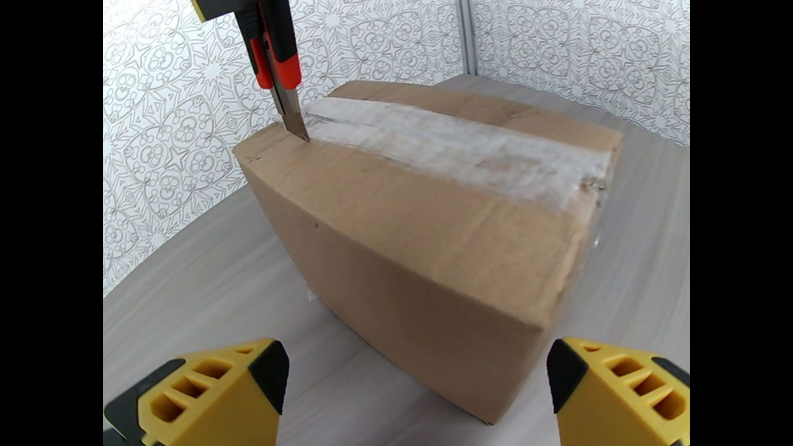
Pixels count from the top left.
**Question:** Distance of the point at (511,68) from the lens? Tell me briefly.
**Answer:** 67.8 cm.

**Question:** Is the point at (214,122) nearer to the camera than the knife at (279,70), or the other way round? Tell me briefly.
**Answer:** The closer one is the knife at (279,70).

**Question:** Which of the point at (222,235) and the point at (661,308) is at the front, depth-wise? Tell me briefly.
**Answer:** That's the point at (661,308).

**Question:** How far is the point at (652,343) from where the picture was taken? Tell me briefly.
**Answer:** Maybe 18.3 cm.

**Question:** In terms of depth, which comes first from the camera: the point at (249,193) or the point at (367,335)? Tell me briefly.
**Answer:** Should be the point at (367,335).

